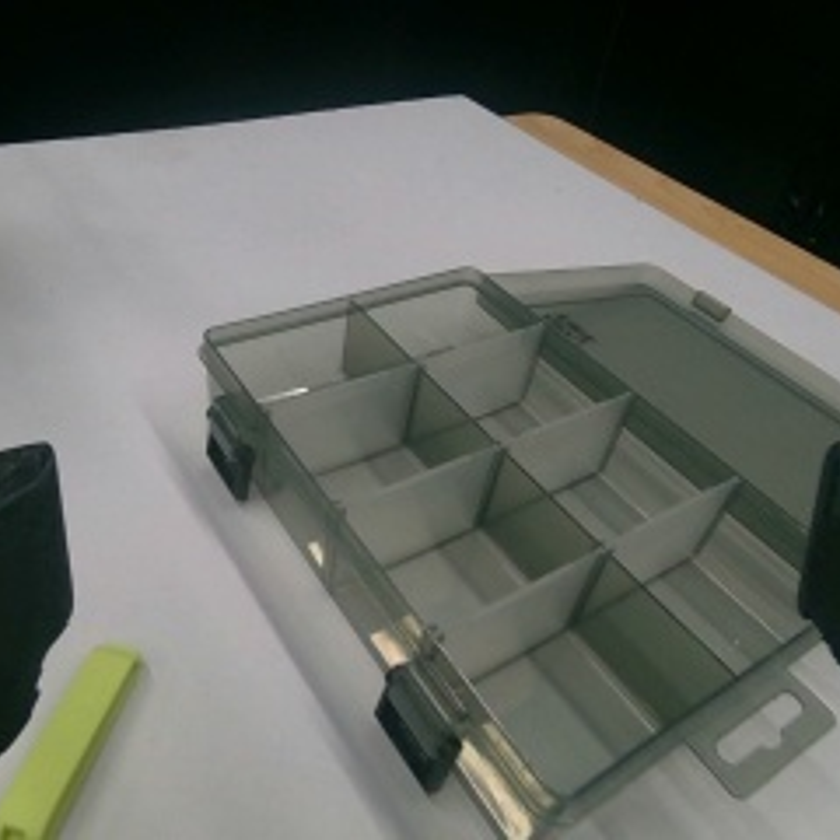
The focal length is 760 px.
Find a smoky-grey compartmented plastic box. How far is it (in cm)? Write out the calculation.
Location: (526, 446)
Edge pixels: (228, 326), (822, 703)
Span in pixels = sqrt((822 - 228)^2 + (703 - 326)^2) = 704 px
Real span ≈ 22.0 cm
Depth = focal length * real span / span in pixels = 760 * 22.0 / 704 = 23.8 cm
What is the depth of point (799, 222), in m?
1.683
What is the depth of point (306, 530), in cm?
24.8
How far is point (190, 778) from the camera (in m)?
0.202
